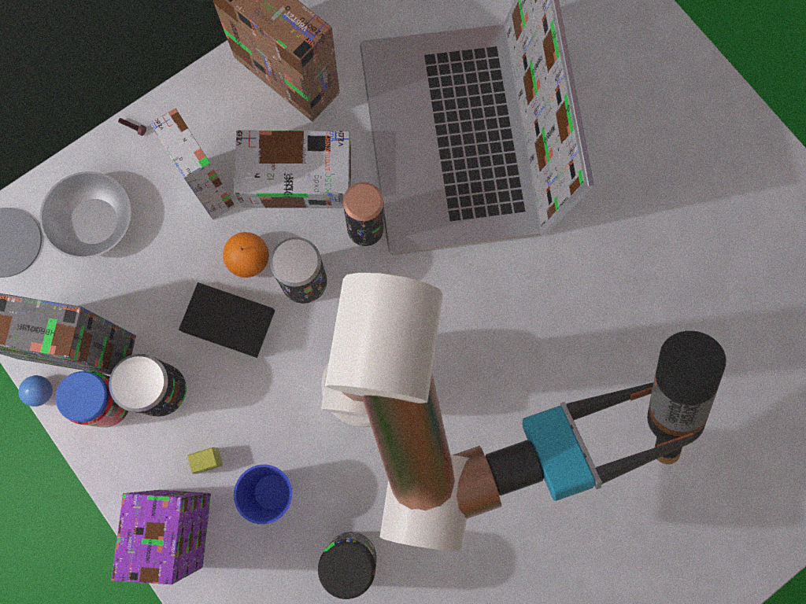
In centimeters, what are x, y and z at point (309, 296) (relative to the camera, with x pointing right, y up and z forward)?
(-12.8, 0.8, 114.3)

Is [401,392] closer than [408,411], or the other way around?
[401,392]

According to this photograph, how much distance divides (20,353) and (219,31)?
93.7cm

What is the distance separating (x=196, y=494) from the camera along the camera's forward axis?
107.1 cm

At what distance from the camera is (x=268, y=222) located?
3.968 feet

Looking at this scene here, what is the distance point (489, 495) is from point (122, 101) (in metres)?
1.243

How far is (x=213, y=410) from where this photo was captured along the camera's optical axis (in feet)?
3.790

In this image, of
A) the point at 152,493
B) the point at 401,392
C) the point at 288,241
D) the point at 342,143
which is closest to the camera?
the point at 401,392

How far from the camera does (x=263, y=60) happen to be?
1162 mm

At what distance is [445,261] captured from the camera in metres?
1.204

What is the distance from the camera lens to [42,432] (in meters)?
1.916

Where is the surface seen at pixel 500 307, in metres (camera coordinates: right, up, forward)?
(0.139, -0.008, 1.192)

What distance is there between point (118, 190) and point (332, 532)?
568mm

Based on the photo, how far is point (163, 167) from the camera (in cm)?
122.3

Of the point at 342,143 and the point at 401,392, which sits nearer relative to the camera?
the point at 401,392

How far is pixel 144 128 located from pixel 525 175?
0.564 m

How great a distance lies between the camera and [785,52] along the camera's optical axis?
214.1 cm

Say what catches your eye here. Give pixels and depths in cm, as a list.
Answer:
- bottle [684,387]: 77.5 cm
- can [364,213]: 107.6 cm
